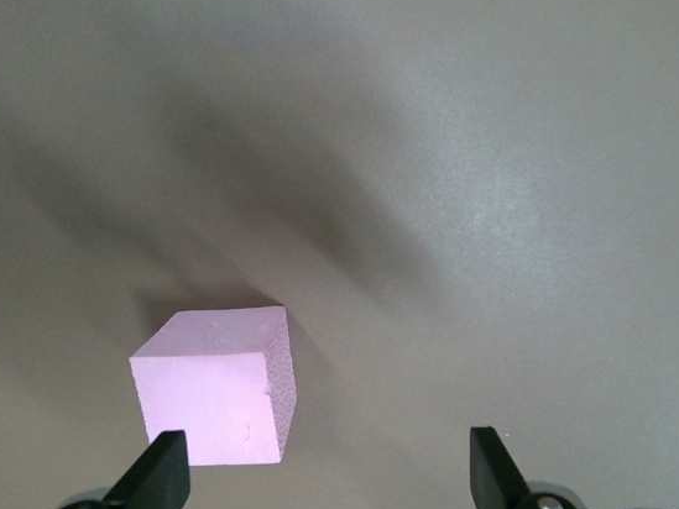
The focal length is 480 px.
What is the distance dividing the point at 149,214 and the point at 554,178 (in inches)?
8.50

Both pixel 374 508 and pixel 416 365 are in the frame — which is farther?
pixel 374 508

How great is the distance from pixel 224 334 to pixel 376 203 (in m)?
0.10

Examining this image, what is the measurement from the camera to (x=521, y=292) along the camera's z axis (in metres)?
0.26

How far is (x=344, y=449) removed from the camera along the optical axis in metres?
0.29

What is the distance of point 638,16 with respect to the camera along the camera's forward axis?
8.70 inches

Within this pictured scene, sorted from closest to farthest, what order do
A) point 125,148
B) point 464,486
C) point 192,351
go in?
point 192,351 → point 125,148 → point 464,486

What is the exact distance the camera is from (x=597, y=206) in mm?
245

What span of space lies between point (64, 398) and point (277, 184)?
0.617ft

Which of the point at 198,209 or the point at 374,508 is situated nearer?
the point at 198,209

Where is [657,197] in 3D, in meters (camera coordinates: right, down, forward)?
(0.166, -0.030, 0.241)

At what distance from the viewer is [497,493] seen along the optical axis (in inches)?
4.53

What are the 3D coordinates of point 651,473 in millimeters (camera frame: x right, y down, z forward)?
(191, 135, 280)

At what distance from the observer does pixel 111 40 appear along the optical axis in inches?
9.53

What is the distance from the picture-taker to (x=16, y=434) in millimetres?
305

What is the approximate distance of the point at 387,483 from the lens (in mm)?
295

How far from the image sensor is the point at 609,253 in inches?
9.85

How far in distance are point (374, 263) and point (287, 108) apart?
9.3cm

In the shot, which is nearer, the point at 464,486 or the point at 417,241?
the point at 417,241

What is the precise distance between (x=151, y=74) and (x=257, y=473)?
239mm

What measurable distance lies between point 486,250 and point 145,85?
0.644 ft

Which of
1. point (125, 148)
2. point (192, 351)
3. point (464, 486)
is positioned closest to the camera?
point (192, 351)

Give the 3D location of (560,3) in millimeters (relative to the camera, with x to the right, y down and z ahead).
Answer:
(105, -120, 222)
